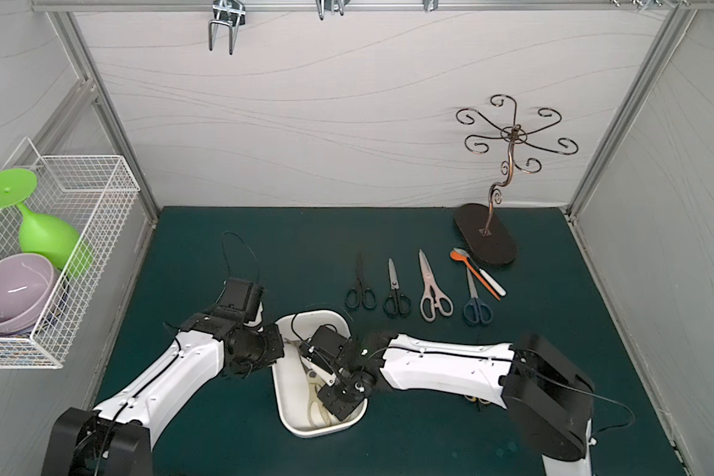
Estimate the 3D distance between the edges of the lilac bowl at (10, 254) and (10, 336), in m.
0.122
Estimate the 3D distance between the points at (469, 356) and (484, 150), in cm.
49.1
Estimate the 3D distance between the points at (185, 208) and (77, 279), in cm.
64.2
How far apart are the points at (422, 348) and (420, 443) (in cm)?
34.6
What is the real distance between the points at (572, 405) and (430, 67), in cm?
74.1
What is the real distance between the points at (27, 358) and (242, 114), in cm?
67.5
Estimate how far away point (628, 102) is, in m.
0.998
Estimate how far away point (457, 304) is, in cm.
103.9
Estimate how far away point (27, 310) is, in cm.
57.1
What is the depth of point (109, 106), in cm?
99.7
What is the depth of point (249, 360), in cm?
75.2
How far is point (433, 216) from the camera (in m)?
1.242
